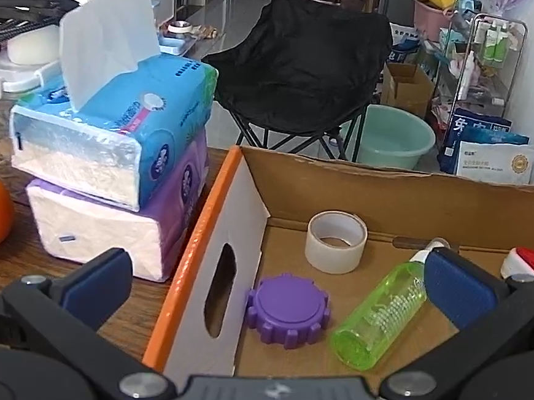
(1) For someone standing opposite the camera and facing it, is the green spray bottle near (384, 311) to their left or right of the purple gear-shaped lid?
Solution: Left.
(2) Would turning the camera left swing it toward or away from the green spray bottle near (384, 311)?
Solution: Away from.
